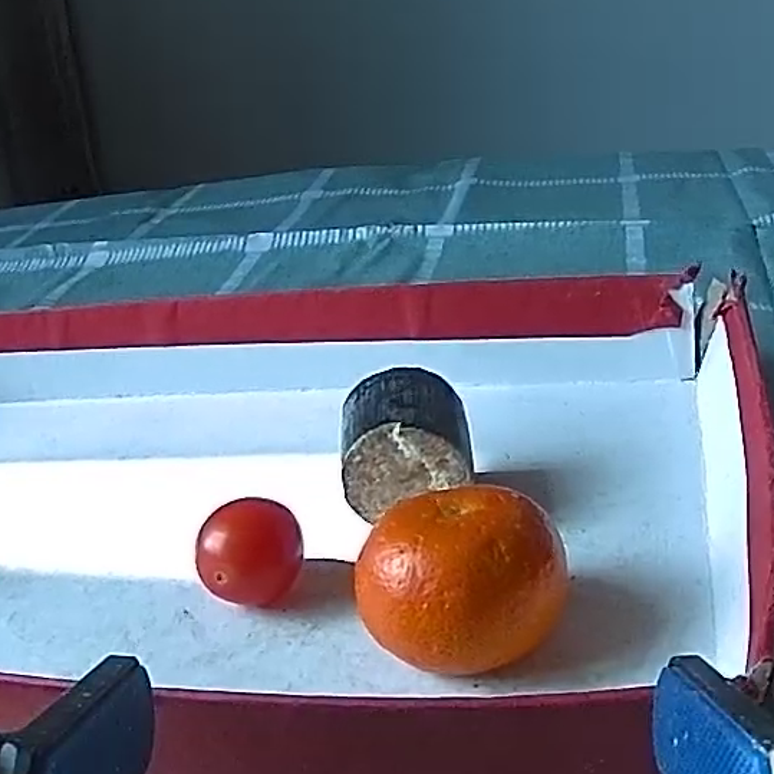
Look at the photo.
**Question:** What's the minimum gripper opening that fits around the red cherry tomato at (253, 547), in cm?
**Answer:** ~2.6 cm.

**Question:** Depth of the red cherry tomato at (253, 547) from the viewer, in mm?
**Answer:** ~252 mm.

